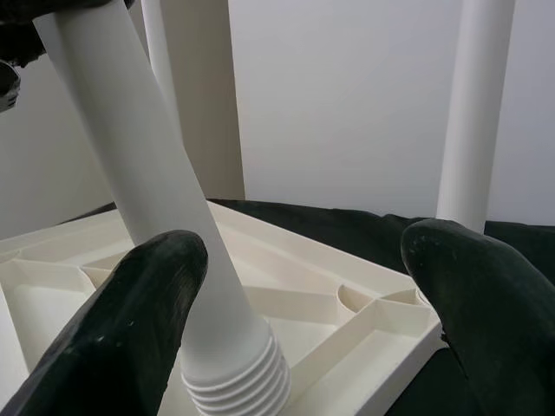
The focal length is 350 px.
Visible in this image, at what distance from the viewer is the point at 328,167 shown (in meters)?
0.565

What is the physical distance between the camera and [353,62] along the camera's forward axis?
512 mm

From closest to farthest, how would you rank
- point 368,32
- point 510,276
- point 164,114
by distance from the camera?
point 510,276
point 164,114
point 368,32

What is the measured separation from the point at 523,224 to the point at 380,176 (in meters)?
0.190

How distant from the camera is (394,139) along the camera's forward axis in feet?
1.668

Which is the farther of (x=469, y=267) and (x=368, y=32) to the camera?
(x=368, y=32)

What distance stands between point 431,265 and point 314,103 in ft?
1.636

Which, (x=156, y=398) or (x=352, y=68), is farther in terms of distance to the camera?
(x=352, y=68)

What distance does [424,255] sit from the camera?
9.0cm

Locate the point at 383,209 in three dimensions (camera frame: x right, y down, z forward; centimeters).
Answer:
(16.2, 1.0, 53.4)

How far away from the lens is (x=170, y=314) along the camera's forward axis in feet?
0.247

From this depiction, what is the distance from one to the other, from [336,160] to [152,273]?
50.7 cm

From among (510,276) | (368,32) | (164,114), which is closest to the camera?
(510,276)

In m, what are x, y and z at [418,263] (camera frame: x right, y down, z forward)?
(0.038, 0.016, 0.093)

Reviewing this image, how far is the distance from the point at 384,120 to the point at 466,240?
46.4 centimetres

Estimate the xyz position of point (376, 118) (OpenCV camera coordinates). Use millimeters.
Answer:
(146, -124, 514)

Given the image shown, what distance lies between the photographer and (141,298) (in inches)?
2.59

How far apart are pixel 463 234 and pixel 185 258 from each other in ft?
0.214

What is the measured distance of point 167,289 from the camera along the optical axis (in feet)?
0.244

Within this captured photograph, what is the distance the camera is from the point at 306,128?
0.570m

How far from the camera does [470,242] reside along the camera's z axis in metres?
0.077

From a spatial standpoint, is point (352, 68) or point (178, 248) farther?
point (352, 68)
